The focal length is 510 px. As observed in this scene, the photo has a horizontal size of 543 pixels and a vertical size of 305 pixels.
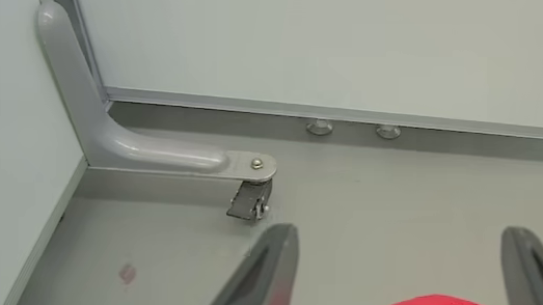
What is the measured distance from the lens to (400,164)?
734mm

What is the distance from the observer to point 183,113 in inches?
32.05

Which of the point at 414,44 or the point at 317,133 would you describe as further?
the point at 317,133

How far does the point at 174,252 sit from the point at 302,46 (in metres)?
0.293

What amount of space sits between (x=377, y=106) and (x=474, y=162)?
18.7 cm

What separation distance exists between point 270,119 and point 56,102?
12.73 inches

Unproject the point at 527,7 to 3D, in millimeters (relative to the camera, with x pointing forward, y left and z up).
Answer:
(573, -303, 176)

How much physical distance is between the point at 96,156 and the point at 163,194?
0.108 meters

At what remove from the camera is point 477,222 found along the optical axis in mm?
644

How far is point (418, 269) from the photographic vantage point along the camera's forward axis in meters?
0.589

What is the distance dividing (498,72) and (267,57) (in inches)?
11.73

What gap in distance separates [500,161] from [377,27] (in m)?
0.299

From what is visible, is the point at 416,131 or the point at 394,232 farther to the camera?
the point at 416,131

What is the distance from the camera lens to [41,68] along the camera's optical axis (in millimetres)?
529

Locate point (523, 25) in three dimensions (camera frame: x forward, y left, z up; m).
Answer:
(0.589, -0.306, 0.160)

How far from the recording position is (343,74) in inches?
26.17

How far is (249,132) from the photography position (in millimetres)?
787

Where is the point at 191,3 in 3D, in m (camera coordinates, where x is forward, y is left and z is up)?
(0.633, 0.085, 0.169)

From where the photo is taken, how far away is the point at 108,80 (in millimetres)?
717

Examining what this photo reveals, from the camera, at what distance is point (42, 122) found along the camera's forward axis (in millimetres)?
534
